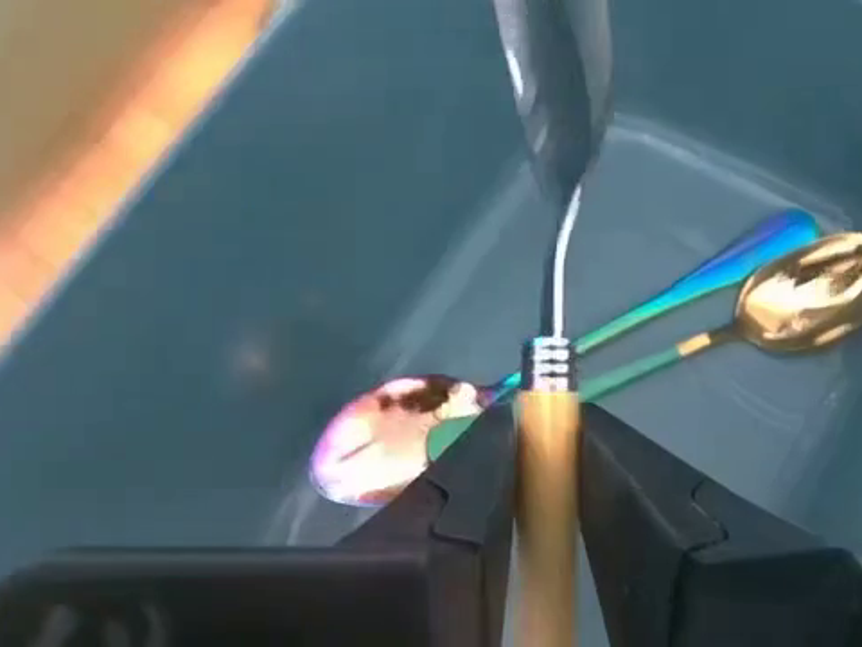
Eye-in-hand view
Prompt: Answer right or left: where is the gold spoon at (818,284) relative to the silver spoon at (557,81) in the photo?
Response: right

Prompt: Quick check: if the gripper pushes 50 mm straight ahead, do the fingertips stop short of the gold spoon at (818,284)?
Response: yes

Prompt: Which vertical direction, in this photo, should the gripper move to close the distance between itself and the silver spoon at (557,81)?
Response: up

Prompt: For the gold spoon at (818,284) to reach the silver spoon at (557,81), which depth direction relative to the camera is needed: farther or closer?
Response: closer

